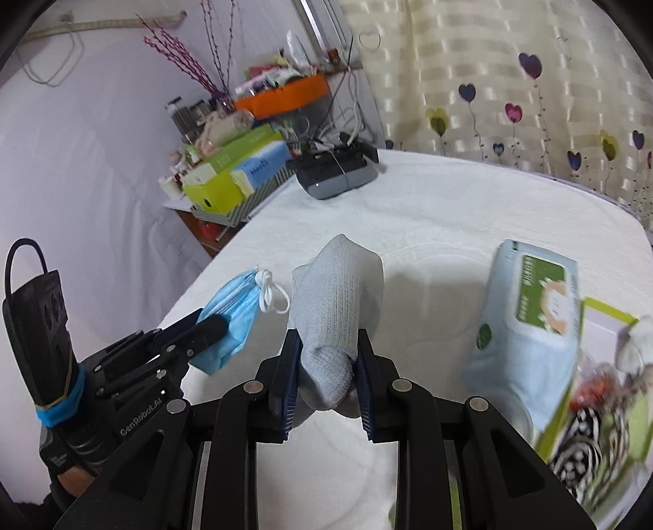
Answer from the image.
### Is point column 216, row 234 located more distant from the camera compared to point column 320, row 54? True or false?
true

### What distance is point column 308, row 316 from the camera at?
Maybe 10.8 cm.

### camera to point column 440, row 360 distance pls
Point column 440, row 360 sits about 21.0 cm away.

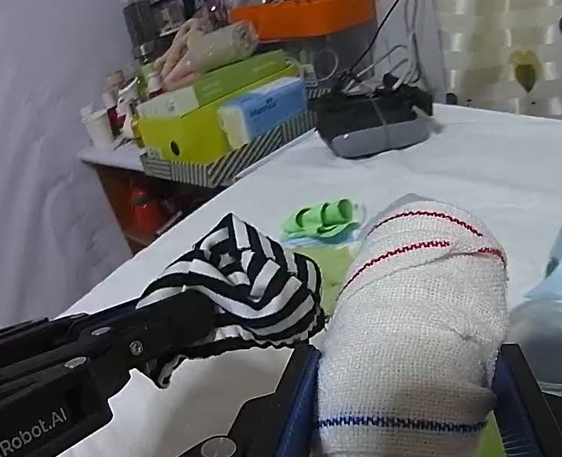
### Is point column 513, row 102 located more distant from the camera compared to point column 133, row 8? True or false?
false

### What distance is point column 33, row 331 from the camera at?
Maybe 17.0 cm.

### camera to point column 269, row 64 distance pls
Point column 269, row 64 sits about 79.6 cm away.

